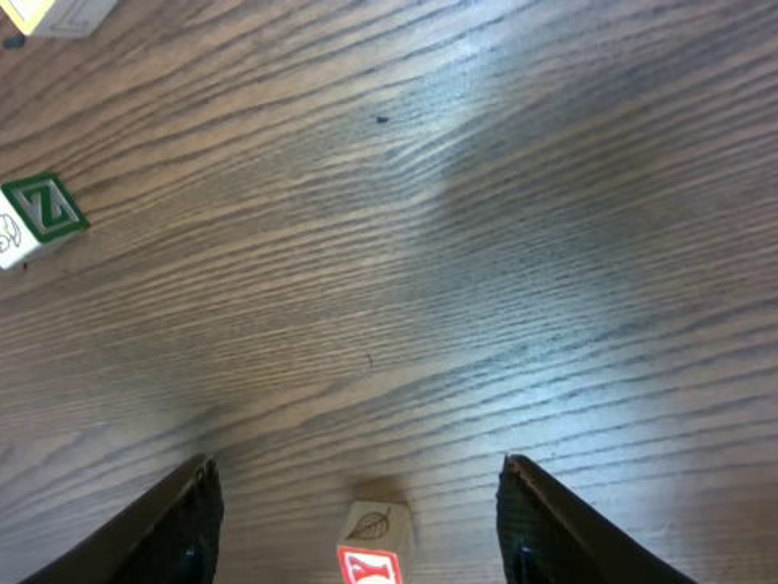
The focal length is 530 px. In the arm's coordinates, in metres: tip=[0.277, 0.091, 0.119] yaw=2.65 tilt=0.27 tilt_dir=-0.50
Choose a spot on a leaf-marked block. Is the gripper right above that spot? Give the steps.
Leaf-marked block: pixel (25, 219)
Where the gripper would land: (443, 249)
Error right in the picture ≈ -0.176 m
Error up in the picture ≈ 0.005 m
Picture right, in the arm's axes = (cos(yaw), sin(yaw)) = (cos(2.65), sin(2.65)) = (-0.882, 0.472)
Picture up, in the arm's axes = (-sin(yaw), cos(yaw)) = (-0.472, -0.882)
Move = error right × picture right + error up × picture up = -0.176 × (-0.882, 0.472) + 0.005 × (-0.472, -0.882) = (0.153, -0.087) m
Target = tip + move = (0.277, 0.091) + (0.153, -0.087) = (0.430, 0.004) m
Distance to move = √(0.153² + (-0.087)²) = 0.176 m
Lined up (within 0.02 m)? 0.176 ≥ 0.02, so no
